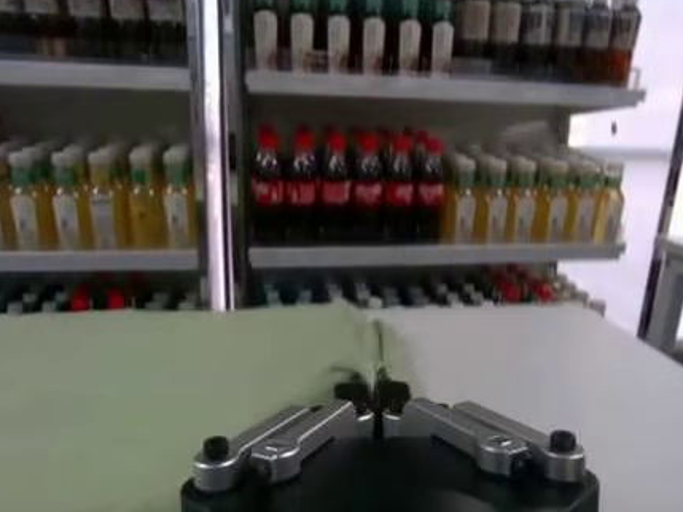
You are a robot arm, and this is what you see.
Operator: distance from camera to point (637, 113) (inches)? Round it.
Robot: Approximately 68 inches.
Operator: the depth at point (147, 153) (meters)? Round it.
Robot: The camera is 1.09 meters from point (147, 153).
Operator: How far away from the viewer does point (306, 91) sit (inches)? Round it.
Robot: The camera is 42 inches from point (306, 91).
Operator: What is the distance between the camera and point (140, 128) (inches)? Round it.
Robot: Depth: 54 inches.
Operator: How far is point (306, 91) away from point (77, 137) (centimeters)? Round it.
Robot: Best guess: 64 centimeters.
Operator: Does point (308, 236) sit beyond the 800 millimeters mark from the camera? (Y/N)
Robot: Y
